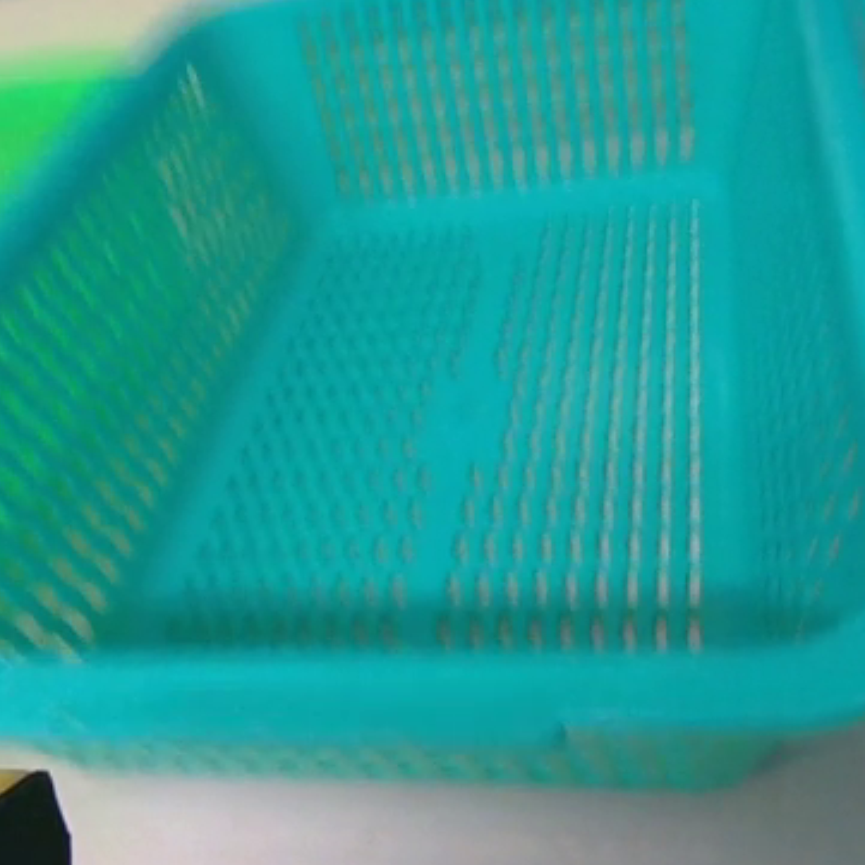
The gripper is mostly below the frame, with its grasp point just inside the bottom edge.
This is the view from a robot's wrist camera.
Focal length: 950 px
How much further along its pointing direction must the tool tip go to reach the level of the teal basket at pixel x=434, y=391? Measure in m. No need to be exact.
0.26 meters

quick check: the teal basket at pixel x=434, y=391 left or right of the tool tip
left

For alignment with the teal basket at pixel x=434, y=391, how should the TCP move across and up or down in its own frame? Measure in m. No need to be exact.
0.03 meters to the left; 0.06 meters down

